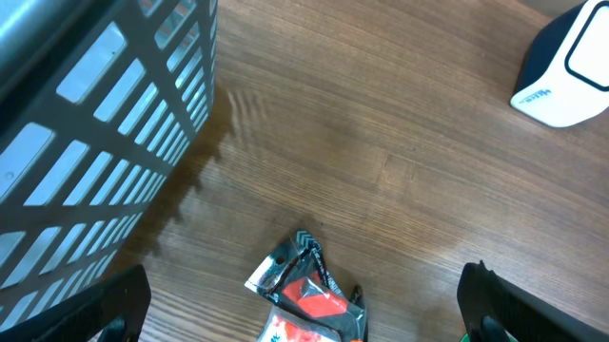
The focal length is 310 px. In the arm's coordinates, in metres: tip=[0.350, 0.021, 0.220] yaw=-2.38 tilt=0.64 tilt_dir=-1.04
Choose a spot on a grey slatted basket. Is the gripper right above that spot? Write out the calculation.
Grey slatted basket: at (96, 114)
Where the gripper would land: (265, 238)
Offset right in the picture: about -0.072 m
Offset up in the picture: about 0.055 m
Picture right, in the arm's axes = (cos(yaw), sin(yaw)) = (cos(-2.38), sin(-2.38)) = (-0.724, -0.690)
Picture up, in the arm's axes = (-sin(yaw), cos(yaw)) = (0.690, -0.724)
Move = offset right * picture right + offset up * picture up = -0.072 * (-0.724, -0.690) + 0.055 * (0.690, -0.724) = (0.090, 0.010) m
Target = tip + move = (0.350, 0.021) + (0.090, 0.010) = (0.440, 0.031) m
Length of the move = sqrt(0.090^2 + 0.010^2) = 0.091 m
Lined up (within 0.02 m)? 0.091 >= 0.02, so no
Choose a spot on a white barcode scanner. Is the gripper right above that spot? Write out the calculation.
White barcode scanner: at (566, 66)
Where the gripper would land: (265, 238)
Offset right in the picture: about 0.326 m
Offset up in the picture: about 0.192 m
Picture right, in the arm's axes = (cos(yaw), sin(yaw)) = (cos(-2.38), sin(-2.38)) = (-0.724, -0.690)
Picture up, in the arm's axes = (-sin(yaw), cos(yaw)) = (0.690, -0.724)
Move = offset right * picture right + offset up * picture up = 0.326 * (-0.724, -0.690) + 0.192 * (0.690, -0.724) = (-0.104, -0.364) m
Target = tip + move = (0.350, 0.021) + (-0.104, -0.364) = (0.246, -0.343) m
Length of the move = sqrt((-0.104)^2 + (-0.364)^2) = 0.379 m
Lined up (within 0.02 m)? 0.379 >= 0.02, so no
